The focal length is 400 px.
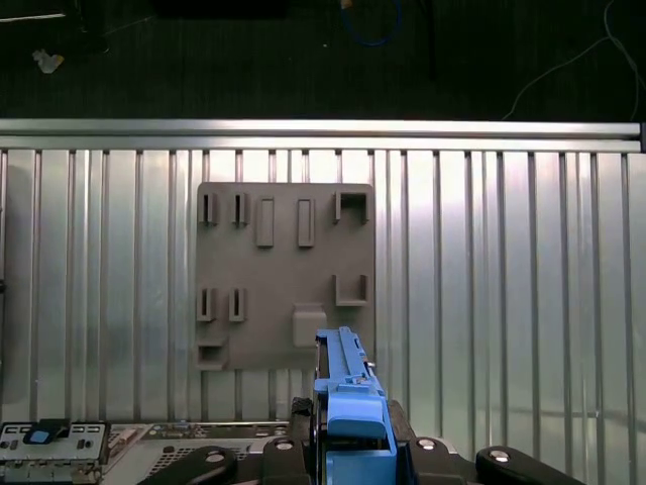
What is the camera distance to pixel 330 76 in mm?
1307

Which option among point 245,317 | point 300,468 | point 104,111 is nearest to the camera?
point 300,468

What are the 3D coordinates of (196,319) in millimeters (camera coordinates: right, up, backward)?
(-141, -80, -442)

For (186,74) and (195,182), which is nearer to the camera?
(195,182)

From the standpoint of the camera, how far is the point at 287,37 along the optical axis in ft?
4.279

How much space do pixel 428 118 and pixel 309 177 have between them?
97.6 cm

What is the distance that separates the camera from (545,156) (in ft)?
1.614

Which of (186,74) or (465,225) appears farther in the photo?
(186,74)

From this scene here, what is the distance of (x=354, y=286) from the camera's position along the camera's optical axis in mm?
465

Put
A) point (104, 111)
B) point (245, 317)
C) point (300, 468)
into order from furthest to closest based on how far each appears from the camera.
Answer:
point (104, 111), point (245, 317), point (300, 468)

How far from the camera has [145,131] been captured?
0.475 metres

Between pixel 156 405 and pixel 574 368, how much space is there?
0.506 m

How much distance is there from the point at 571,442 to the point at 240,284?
44.4 cm

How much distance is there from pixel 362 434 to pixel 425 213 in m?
0.401

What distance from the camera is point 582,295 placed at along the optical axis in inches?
19.21

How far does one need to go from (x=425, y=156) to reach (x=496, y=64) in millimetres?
1093

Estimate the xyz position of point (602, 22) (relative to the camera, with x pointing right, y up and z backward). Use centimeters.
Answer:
(96.2, 77.5, -136.3)

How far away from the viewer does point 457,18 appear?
1.338 meters

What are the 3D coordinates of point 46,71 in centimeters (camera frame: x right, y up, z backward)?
(-88.9, 56.7, -127.0)

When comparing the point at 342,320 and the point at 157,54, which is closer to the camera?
the point at 342,320

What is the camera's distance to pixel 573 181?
0.492 m

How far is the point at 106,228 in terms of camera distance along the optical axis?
18.47 inches

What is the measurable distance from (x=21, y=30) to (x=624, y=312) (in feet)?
5.692
